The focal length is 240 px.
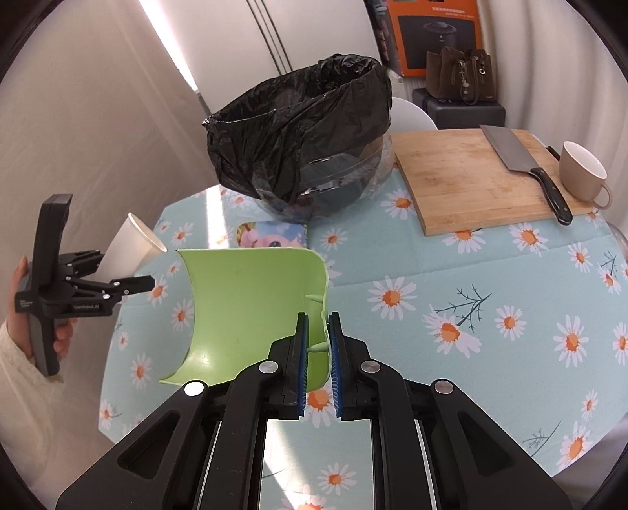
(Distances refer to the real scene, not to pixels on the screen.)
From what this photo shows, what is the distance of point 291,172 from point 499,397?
316 millimetres

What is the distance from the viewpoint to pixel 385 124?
0.237 m

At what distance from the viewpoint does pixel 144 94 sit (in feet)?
2.104

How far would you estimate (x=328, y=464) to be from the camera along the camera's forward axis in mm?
171

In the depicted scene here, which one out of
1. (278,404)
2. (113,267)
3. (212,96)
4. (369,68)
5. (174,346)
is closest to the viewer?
(278,404)

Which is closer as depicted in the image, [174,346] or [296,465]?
[296,465]

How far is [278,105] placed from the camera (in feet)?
1.196

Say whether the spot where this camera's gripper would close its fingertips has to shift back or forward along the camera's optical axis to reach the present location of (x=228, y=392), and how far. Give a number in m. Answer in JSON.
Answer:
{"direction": "back", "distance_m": 0.063}

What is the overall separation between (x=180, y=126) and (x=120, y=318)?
37.32 inches

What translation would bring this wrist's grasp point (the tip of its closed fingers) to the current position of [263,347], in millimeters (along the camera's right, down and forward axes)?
(-29, 12, -3)

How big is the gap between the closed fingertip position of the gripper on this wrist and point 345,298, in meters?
0.147

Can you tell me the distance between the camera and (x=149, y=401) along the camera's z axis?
0.846 feet

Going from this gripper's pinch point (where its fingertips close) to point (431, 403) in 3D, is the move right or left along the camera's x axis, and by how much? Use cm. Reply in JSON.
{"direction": "right", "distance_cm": 3.5}

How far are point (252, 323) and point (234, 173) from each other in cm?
22.1

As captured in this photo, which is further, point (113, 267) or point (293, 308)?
point (113, 267)

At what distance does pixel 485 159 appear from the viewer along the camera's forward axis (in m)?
0.305

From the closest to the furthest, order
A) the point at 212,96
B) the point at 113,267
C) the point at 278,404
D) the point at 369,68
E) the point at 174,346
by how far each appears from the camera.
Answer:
the point at 278,404 < the point at 113,267 < the point at 369,68 < the point at 174,346 < the point at 212,96

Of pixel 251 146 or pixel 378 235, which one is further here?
pixel 378 235

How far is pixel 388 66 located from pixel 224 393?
4.680 feet

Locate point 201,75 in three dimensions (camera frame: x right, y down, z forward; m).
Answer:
(-0.612, -1.023, 0.931)

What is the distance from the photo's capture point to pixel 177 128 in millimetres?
879

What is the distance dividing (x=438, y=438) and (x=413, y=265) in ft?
0.788

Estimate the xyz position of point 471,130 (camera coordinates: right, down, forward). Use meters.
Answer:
(0.323, -0.268, 0.361)

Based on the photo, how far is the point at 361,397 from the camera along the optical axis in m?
0.066

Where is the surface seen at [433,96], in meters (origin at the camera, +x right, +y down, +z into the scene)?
(0.493, -0.673, 0.725)

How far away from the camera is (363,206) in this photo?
0.345 metres

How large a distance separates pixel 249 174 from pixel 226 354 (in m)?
0.211
